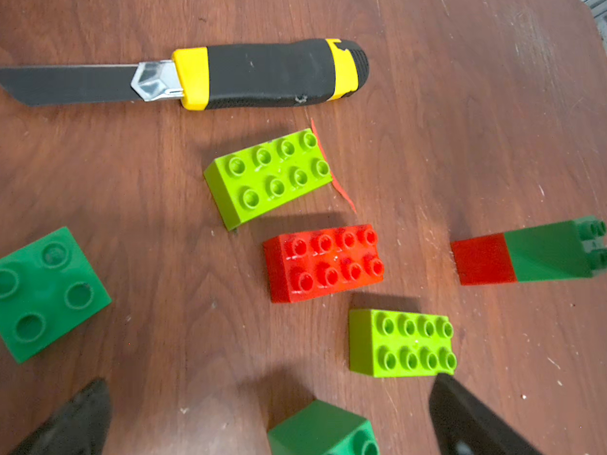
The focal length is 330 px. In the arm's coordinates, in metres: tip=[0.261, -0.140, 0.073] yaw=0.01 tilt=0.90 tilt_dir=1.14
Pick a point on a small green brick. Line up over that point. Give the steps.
Small green brick: at (256, 178)
Going straight down, the gripper lands at: (210, 360)
Error right in the picture ≈ 0.013 m
Error up in the picture ≈ 0.079 m
Picture right, in the arm's axes = (cos(yaw), sin(yaw)) = (cos(0.01), sin(0.01)) = (1.000, 0.010)
Picture up, in the arm's axes = (-sin(yaw), cos(yaw)) = (-0.010, 1.000)
Move = error right × picture right + error up × picture up = 0.013 × (1.000, 0.010) + 0.079 × (-0.010, 1.000) = (0.012, 0.079) m
Goal = tip + move = (0.261, -0.140) + (0.012, 0.079) = (0.273, -0.061) m
Distance to move = √(0.012² + 0.079²) = 0.080 m
Already lined up (within 0.02 m)? 0.080 ≥ 0.02, so no
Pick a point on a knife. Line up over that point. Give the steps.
Knife: at (308, 72)
Going straight down, the gripper lands at: (210, 360)
Error right in the picture ≈ 0.046 m
Error up in the picture ≈ 0.150 m
Picture right, in the arm's axes = (cos(yaw), sin(yaw)) = (cos(0.01), sin(0.01)) = (1.000, 0.010)
Picture up, in the arm's axes = (-sin(yaw), cos(yaw)) = (-0.010, 1.000)
Move = error right × picture right + error up × picture up = 0.046 × (1.000, 0.010) + 0.150 × (-0.010, 1.000) = (0.044, 0.150) m
Goal = tip + move = (0.261, -0.140) + (0.044, 0.150) = (0.305, 0.010) m
Distance to move = √(0.044² + 0.150²) = 0.156 m
Already lined up (within 0.02 m)? 0.156 ≥ 0.02, so no
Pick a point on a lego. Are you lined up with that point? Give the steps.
Lego: at (40, 291)
Going straight down, the gripper lands at: (210, 360)
Error right in the picture ≈ -0.067 m
Error up in the picture ≈ 0.026 m
Picture right, in the arm's axes = (cos(yaw), sin(yaw)) = (cos(0.01), sin(0.01)) = (1.000, 0.010)
Picture up, in the arm's axes = (-sin(yaw), cos(yaw)) = (-0.010, 1.000)
Move = error right × picture right + error up × picture up = -0.067 × (1.000, 0.010) + 0.026 × (-0.010, 1.000) = (-0.067, 0.025) m
Goal = tip + move = (0.261, -0.140) + (-0.067, 0.025) = (0.194, -0.115) m
Distance to move = √((-0.067)² + 0.025²) = 0.072 m
Lined up (within 0.02 m)? 0.072 ≥ 0.02, so no
